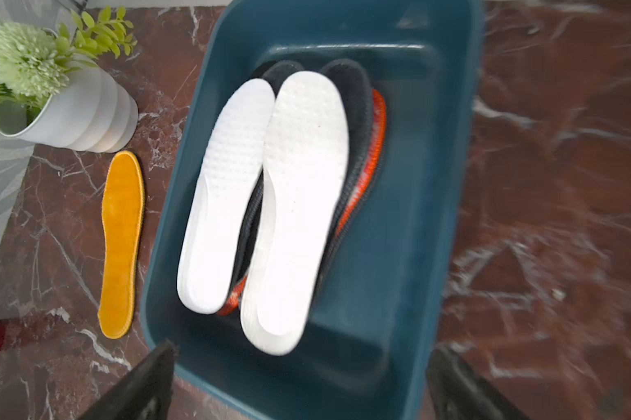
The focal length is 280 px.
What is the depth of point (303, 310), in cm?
23.5
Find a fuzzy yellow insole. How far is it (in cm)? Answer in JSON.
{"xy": [124, 192], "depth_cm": 39.3}
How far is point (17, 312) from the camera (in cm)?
44.1
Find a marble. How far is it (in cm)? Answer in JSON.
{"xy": [571, 318], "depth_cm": 20.9}
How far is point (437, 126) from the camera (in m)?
0.25
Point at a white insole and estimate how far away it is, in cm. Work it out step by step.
Pixel: (230, 168)
Endpoints: (193, 310), (254, 79)
Span in the image = √((254 − 193)² + (310 − 79)²) = 239 px
True span ≈ 22.9 cm
Depth = focal length × true span ÷ span in the image = 280 × 22.9 ÷ 239 = 26.8 cm
